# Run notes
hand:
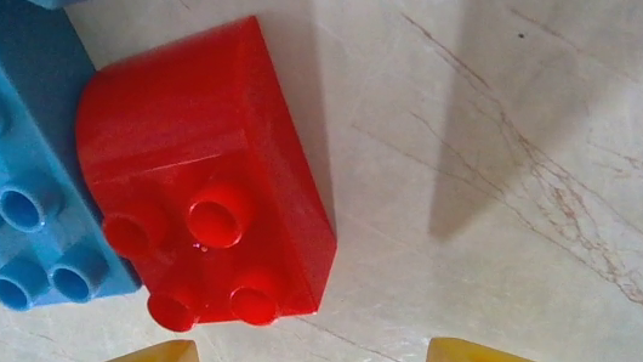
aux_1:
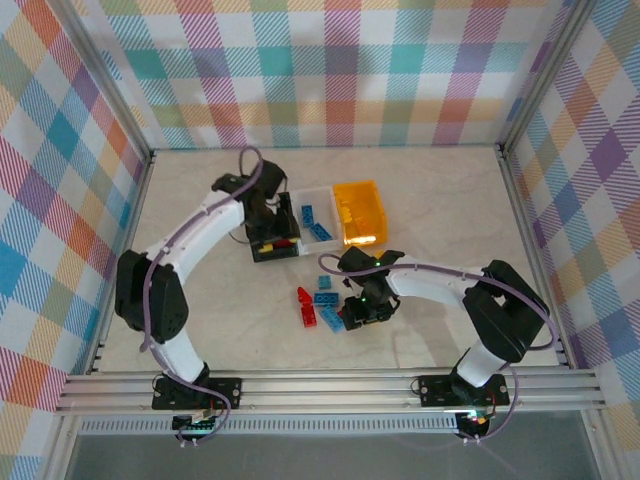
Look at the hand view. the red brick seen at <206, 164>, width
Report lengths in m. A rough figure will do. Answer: 0.04 meters
